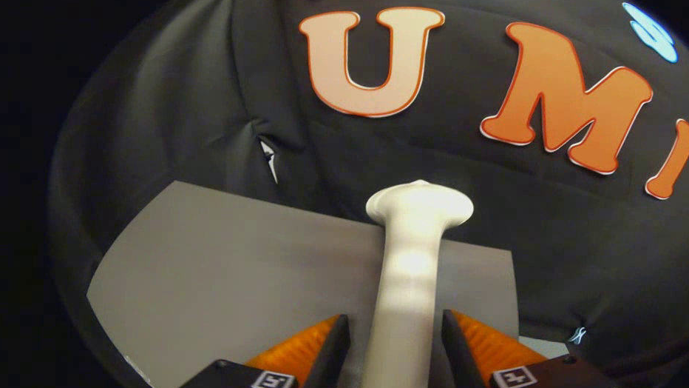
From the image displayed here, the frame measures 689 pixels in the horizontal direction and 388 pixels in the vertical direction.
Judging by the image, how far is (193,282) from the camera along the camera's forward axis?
186mm

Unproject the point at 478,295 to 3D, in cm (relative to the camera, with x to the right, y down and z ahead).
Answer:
(10.9, 9.5, 16.1)

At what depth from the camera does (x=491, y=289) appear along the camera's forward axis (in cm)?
16.3

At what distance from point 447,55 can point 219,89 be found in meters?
0.577

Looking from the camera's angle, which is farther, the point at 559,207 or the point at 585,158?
the point at 559,207

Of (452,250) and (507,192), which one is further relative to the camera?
(507,192)

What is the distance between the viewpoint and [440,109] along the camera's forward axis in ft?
1.372

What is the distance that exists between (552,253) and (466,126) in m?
0.413

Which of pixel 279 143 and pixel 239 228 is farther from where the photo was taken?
pixel 279 143

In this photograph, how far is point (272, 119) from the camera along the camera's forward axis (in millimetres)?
638

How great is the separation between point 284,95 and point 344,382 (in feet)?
2.160

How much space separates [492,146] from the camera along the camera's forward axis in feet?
1.303

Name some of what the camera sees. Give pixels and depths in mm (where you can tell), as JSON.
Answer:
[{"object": "white garment steamer", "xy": [407, 273]}, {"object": "grey table", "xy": [224, 281], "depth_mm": 188}, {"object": "black cloth wall", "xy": [579, 258], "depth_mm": 365}]

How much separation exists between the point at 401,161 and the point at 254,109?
17.71 inches

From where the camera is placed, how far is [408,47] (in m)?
0.370

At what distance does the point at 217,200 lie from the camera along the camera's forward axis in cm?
29.4

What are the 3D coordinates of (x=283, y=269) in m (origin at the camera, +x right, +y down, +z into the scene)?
(-0.056, 0.073, 0.199)

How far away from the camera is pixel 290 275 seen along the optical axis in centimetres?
19.2
